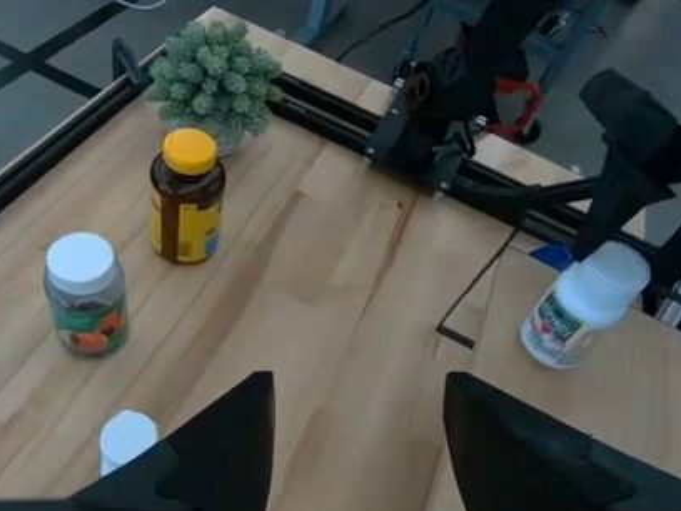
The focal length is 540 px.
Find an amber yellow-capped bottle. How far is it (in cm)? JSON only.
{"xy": [187, 176], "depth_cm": 49.4}
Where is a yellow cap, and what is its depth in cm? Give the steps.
Position in the image: (187, 142)
Edge pixels: (162, 151), (216, 151)
Span in the image = 216 - 162 = 54 px
Real span ~ 4.7 cm
Depth = focal length * real span / span in the image = 540 * 4.7 / 54 = 47.0 cm
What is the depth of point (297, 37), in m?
2.438
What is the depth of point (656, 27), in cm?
342.4
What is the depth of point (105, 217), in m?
0.593
